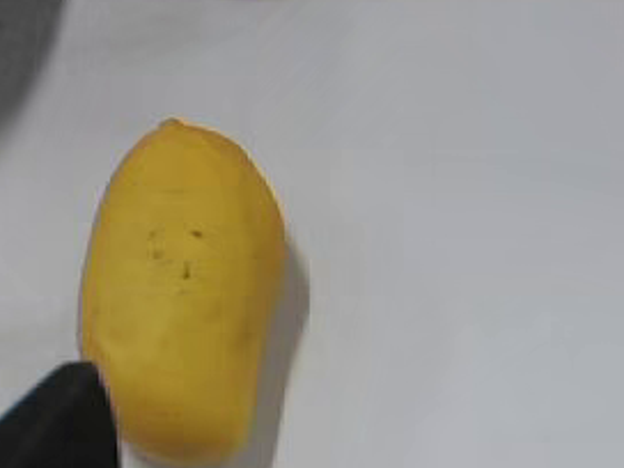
Q: how much further is the point at (345, 154) than the point at (125, 324) from the cam
(in centimetres) Answer in JSON.
A: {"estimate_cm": 9.6}
Q: Does the point at (92, 235) fall at a range of less than 30 cm from the camera? Answer in JSON.
A: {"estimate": false}
Q: Say the depth of the point at (203, 306). (in centimetres) Answer in JSON.
A: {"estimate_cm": 33.5}
Q: Estimate how far from the lens the point at (235, 411) is. (in centimetres) Answer in JSON.
A: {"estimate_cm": 33.2}
